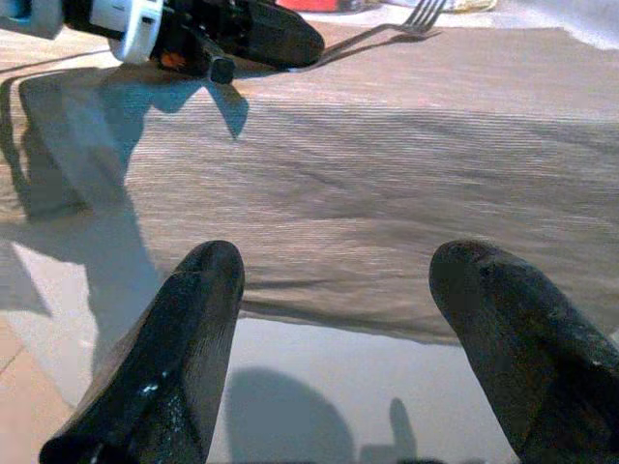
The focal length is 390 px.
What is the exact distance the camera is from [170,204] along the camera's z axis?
9.75 inches

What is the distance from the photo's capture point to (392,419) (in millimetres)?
400

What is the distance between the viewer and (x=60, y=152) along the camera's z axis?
23.7 cm

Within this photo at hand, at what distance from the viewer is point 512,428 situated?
73mm

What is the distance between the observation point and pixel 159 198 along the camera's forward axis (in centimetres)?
24.6

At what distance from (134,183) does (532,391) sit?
0.237 metres

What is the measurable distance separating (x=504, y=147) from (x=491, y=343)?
15.2 cm

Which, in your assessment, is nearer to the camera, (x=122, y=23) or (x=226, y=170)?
(x=122, y=23)

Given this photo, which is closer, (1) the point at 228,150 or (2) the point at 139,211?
(1) the point at 228,150

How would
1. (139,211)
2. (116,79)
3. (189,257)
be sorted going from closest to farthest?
(189,257)
(116,79)
(139,211)

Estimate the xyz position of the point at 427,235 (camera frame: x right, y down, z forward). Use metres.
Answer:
(0.073, 0.005, 0.239)

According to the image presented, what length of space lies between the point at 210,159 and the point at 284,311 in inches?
5.67

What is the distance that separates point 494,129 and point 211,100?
0.148 meters

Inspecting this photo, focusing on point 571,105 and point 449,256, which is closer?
point 449,256

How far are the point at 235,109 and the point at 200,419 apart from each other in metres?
0.173

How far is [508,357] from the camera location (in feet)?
0.233

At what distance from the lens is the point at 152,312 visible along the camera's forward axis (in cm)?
6.7

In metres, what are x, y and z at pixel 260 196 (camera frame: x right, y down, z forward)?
(-0.030, -0.019, 0.238)

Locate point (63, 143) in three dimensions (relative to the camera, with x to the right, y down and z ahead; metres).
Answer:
(-0.149, -0.051, 0.233)

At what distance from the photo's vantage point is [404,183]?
0.720ft

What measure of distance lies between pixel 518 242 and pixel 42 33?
0.893 ft

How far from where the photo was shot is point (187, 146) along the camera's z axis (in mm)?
223

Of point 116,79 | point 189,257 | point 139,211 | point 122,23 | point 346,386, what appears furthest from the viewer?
point 346,386
